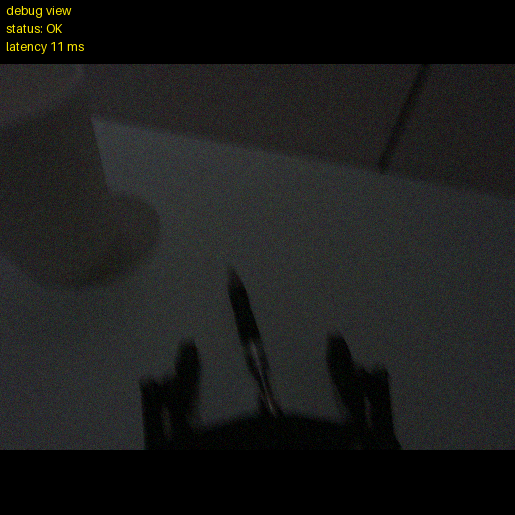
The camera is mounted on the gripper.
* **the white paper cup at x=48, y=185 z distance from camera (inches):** 6.3
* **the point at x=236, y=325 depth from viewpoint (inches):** 8.9
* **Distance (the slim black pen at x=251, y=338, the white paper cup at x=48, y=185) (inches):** 5.6
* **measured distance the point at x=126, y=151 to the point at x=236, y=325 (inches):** 8.5
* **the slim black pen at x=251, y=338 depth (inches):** 7.9
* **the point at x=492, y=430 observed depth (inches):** 8.1
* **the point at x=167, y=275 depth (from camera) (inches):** 9.6
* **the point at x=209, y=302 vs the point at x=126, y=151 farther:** point at x=126, y=151
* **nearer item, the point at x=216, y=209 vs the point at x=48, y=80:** point at x=48, y=80
